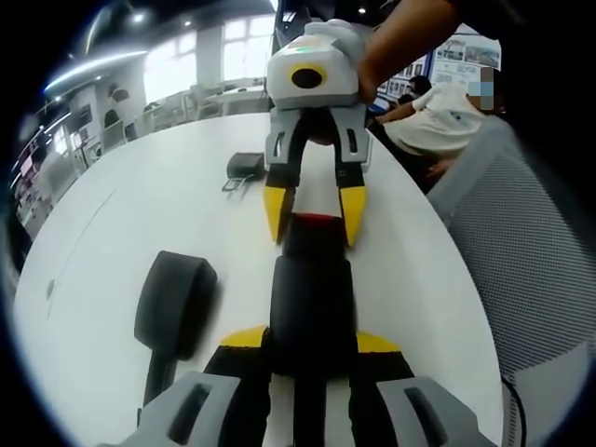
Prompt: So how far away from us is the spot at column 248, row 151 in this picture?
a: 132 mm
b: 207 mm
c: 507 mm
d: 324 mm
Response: d

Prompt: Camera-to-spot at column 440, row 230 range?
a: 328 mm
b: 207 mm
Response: b

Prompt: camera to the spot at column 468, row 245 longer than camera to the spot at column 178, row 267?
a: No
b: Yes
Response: b

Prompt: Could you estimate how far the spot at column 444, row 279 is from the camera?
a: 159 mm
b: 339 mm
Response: a

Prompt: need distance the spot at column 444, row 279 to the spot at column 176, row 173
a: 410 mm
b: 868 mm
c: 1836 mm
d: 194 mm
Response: a

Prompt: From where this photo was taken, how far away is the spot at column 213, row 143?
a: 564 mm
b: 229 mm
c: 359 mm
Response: c

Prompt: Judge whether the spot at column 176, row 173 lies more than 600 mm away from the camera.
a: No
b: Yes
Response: a

